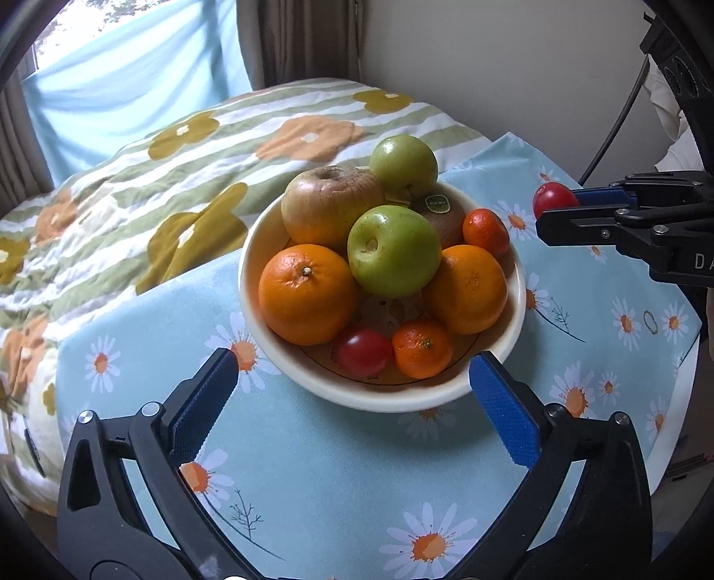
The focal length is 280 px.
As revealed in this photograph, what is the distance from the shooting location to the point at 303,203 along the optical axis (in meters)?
0.165

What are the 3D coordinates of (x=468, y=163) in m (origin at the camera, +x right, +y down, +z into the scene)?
(0.169, -0.163, 0.366)

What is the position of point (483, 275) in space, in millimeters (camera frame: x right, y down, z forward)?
(76, 1, 152)

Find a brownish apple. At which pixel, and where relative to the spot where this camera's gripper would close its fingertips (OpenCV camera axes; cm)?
(328, 200), offset (-1.6, -7.8, 3.0)

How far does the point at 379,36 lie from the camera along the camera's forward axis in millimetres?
905

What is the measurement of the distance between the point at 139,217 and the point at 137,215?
0.018 metres

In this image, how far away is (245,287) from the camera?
0.161m

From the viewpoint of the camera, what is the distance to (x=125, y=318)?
17.8cm

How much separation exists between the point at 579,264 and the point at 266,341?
0.312 meters

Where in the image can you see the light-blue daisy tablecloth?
(312, 481)

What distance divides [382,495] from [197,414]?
122 mm

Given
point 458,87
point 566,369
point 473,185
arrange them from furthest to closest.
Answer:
point 458,87 > point 473,185 > point 566,369

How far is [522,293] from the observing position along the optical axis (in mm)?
164

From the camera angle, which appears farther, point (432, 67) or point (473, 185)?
point (432, 67)

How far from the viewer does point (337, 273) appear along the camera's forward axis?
0.149 metres

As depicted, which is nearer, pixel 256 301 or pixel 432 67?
pixel 256 301

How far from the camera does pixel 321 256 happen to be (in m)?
0.153

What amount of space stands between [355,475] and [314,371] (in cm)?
7.1

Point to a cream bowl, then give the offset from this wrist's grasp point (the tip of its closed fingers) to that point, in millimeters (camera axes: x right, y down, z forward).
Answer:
(517, 285), offset (114, -26, 39)

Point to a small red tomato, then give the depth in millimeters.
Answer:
(364,352), 147 millimeters

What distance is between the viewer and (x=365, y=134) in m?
0.679
